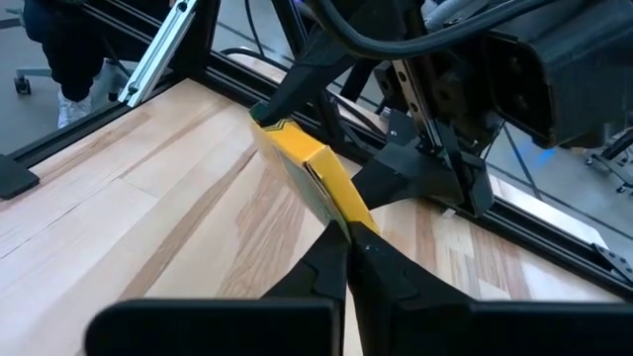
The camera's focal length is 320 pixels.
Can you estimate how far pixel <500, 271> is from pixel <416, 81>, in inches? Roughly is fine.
14
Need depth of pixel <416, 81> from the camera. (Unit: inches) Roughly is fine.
7
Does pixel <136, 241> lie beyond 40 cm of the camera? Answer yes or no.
no
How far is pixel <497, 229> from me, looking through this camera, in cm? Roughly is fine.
47
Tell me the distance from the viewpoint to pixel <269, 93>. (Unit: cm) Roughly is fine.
48
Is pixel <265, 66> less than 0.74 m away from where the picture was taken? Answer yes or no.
yes
